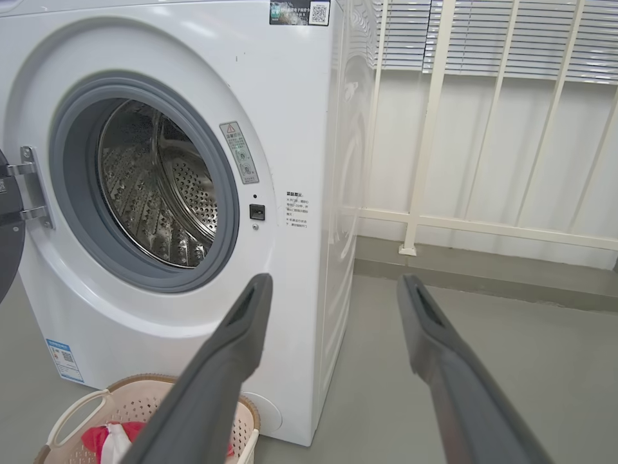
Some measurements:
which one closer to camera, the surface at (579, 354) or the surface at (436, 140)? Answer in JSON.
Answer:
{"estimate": "surface at (579, 354)"}
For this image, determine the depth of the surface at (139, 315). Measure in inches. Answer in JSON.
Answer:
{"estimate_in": 22.6}
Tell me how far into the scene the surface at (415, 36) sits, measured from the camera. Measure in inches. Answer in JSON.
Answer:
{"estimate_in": 40.0}
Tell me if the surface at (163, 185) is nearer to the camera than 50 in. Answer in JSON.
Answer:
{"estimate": true}
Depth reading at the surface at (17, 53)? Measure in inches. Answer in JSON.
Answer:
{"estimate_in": 17.1}
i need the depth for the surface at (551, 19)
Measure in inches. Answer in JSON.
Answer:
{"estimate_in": 36.5}
